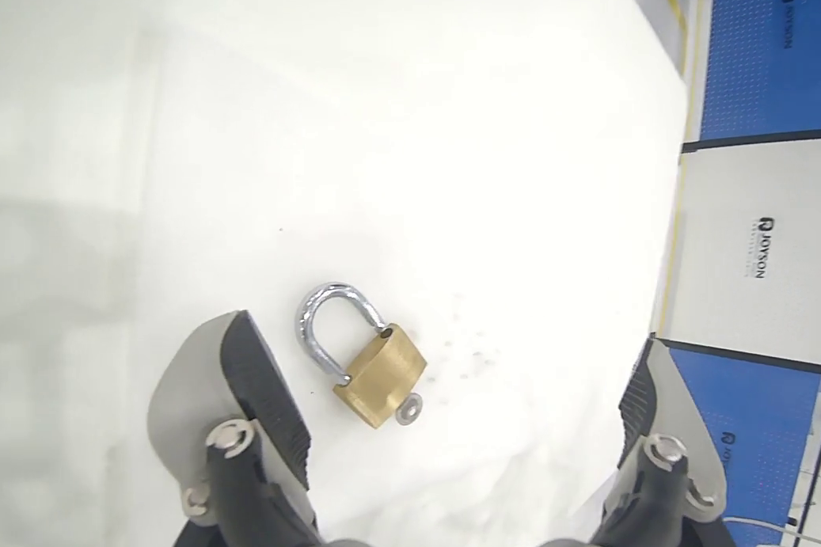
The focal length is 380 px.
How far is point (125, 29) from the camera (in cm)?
10.2
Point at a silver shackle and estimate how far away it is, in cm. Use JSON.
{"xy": [326, 292], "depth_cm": 16.8}
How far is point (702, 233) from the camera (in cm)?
272.0
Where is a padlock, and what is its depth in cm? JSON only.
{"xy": [375, 385], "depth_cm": 18.6}
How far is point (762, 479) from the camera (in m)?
2.547
